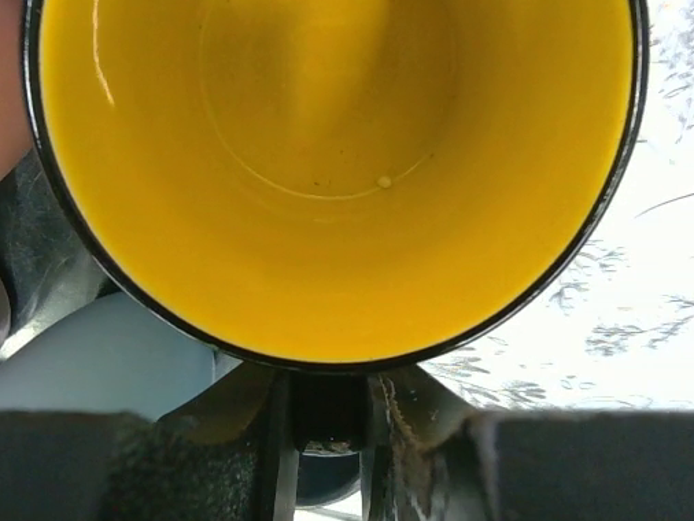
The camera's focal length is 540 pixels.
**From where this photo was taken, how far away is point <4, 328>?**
The camera sees point <4, 328> at a depth of 0.221 m.

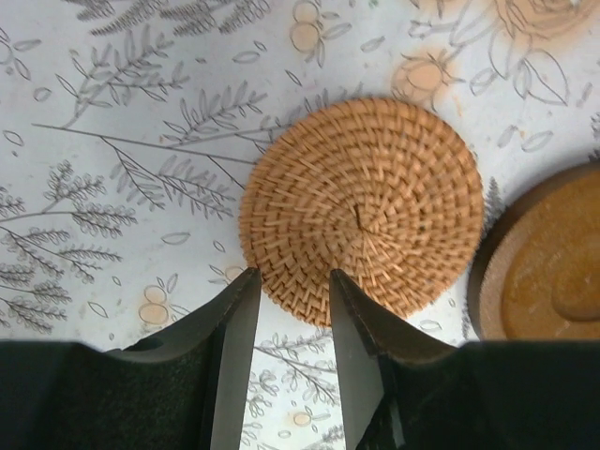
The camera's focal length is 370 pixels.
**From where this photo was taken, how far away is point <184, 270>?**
The camera sees point <184, 270> at a depth of 0.156 m.

